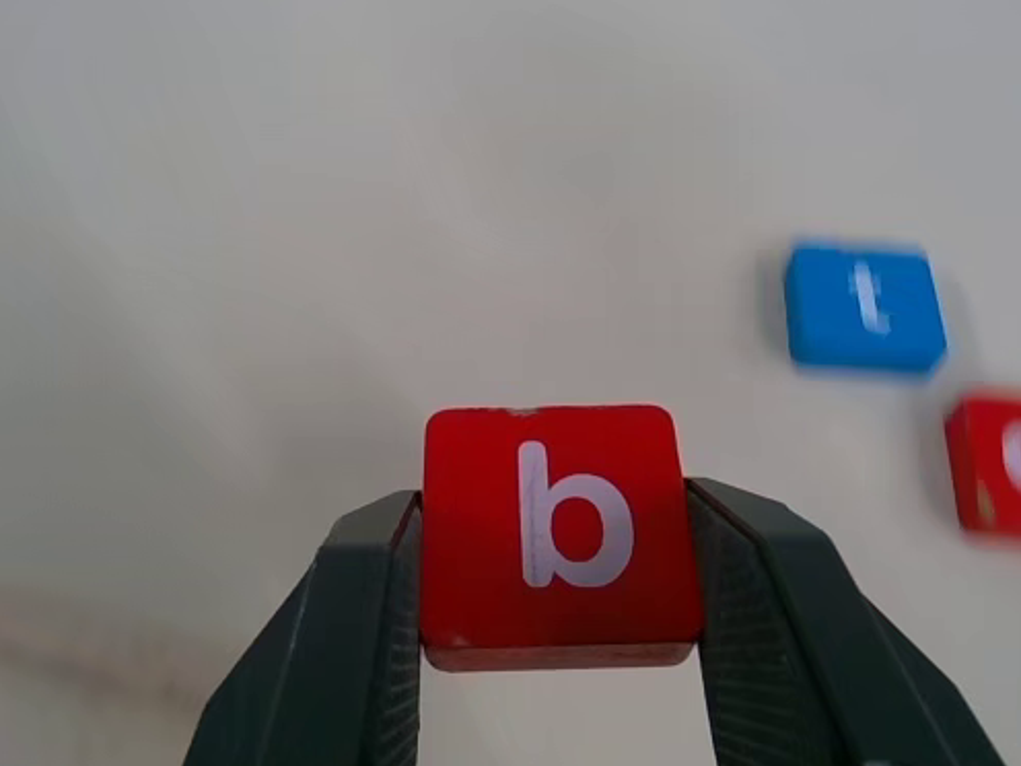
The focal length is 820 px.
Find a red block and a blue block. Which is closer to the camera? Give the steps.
Red block: pixel (556, 538), depth ≈ 9.8 cm
Blue block: pixel (863, 303), depth ≈ 18.4 cm
Comparison: 9.8 < 18.4
Closer to the camera: red block
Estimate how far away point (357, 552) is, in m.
0.08
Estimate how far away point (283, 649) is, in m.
0.07
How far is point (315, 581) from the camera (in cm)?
7.3
